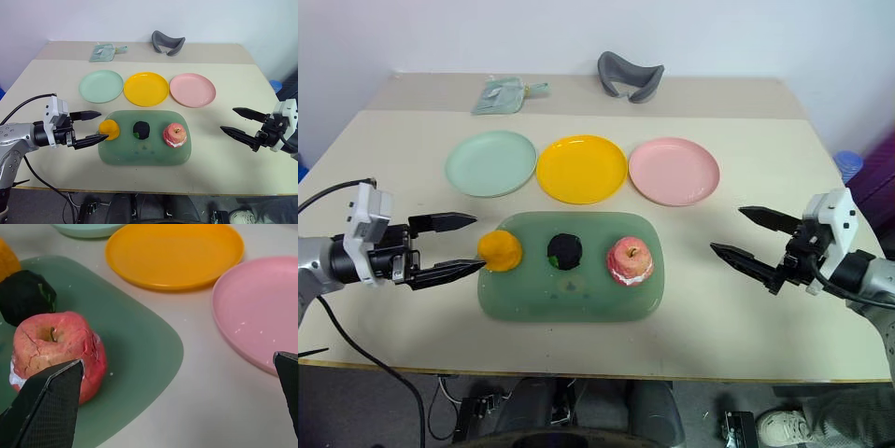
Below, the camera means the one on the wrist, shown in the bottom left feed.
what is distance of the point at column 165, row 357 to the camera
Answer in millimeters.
275 millimeters
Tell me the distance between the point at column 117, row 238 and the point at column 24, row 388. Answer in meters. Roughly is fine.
0.41 meters
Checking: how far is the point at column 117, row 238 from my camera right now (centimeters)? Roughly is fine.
44 centimeters
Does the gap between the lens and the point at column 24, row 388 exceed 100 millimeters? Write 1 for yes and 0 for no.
0
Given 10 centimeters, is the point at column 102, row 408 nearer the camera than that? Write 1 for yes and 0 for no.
0
